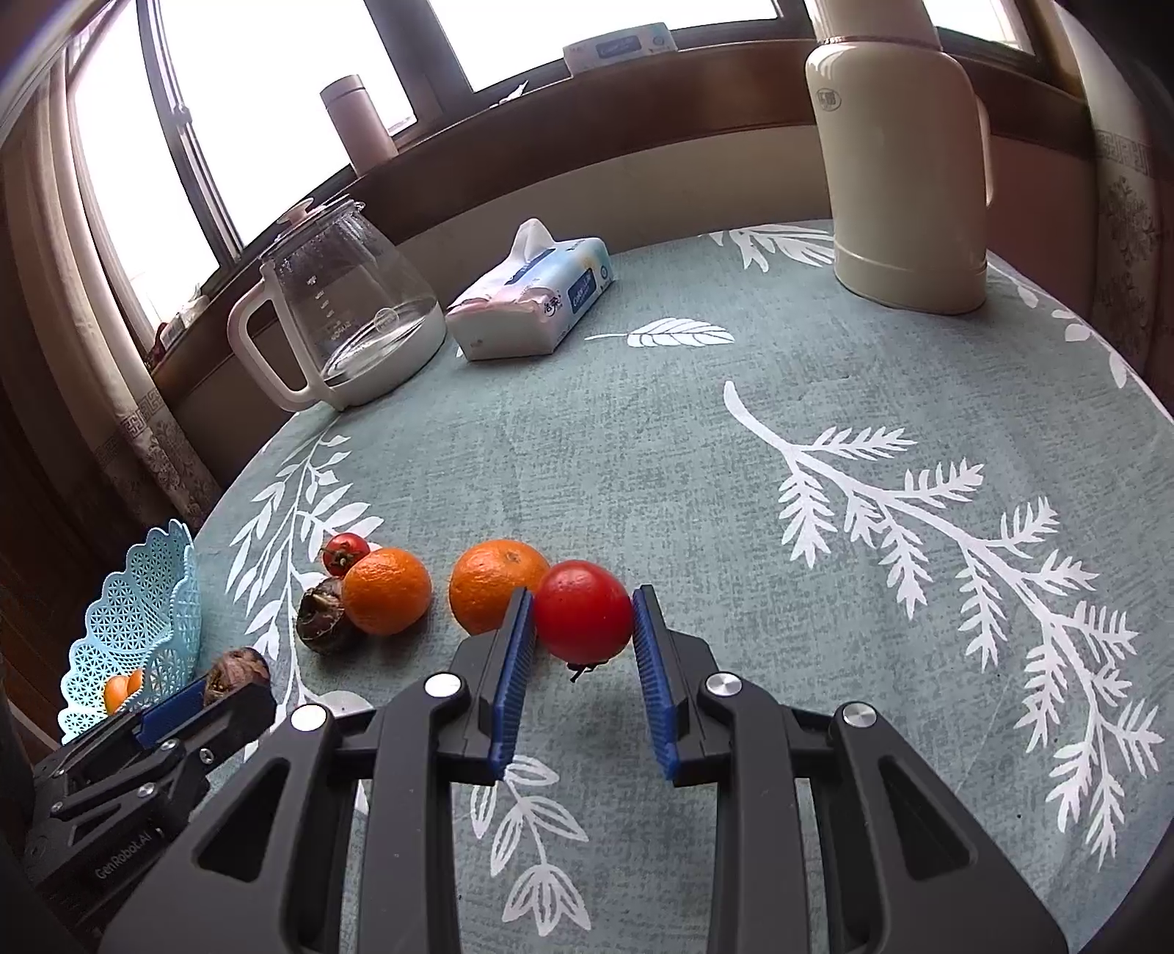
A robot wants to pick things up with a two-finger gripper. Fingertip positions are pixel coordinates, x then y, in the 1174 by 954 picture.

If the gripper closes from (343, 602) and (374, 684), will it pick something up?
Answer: No

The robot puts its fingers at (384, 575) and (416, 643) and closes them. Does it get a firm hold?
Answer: Yes

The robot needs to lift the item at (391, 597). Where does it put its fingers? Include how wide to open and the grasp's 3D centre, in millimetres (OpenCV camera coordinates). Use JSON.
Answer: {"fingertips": [[381, 688], [428, 529]], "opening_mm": 80, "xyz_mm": [-77, 50, 178]}

